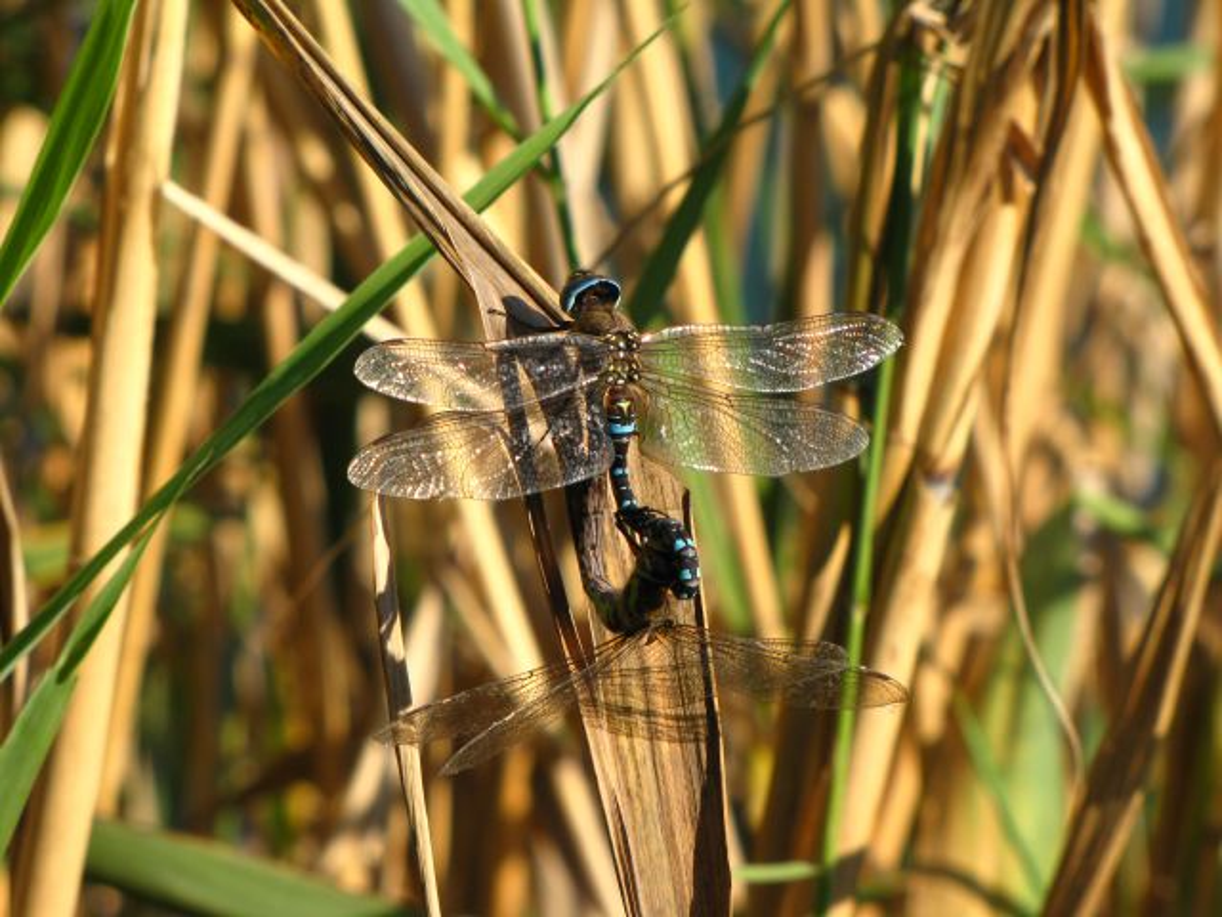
Of the two, pixel (1161, 218) and the lower dragonfly located at (642, 692), the one nearest the camera is the lower dragonfly located at (642, 692).
The vector from pixel (621, 600) to pixel (1161, 218) has a length of 12cm.
Pixel (621, 600) lies at roughly 34cm from the camera.
The camera sees pixel (455, 375) at a depth of 37cm.
The z-distance from the camera to pixel (993, 169) is 37cm.
